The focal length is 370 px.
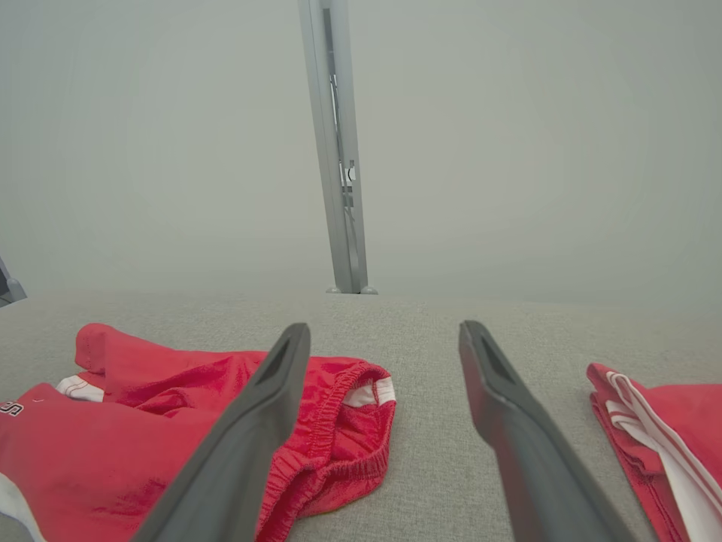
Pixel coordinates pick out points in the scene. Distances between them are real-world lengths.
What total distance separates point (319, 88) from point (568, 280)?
1.939ft

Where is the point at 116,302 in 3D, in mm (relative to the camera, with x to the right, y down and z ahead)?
(-347, 46, 539)

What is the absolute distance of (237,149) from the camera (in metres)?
0.754

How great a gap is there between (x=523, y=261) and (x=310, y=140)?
470 mm

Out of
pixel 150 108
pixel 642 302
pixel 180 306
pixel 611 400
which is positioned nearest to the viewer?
pixel 611 400

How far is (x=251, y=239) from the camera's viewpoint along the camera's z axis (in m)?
0.836

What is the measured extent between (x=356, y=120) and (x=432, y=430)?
57.6 centimetres

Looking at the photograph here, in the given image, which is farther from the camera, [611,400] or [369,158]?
[369,158]

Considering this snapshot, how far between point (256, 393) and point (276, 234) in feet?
2.493

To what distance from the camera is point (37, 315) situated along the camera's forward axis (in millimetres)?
516

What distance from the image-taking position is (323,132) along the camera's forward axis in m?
0.704

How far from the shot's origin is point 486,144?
2.106ft

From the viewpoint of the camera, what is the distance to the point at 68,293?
60.3 cm

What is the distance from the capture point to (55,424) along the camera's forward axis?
240 mm

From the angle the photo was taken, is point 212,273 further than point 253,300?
Yes

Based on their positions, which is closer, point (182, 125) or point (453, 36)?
point (453, 36)

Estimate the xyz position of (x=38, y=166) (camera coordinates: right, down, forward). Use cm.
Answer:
(-76.5, -24.8, 89.2)

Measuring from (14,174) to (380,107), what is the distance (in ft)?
3.031

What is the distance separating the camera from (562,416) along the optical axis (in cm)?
27.1

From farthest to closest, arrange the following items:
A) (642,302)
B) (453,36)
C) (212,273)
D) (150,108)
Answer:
(212,273), (150,108), (642,302), (453,36)

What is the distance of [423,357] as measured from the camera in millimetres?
352

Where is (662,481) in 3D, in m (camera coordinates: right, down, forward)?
(0.178, 0.124, 0.205)

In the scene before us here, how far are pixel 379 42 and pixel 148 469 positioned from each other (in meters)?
0.659
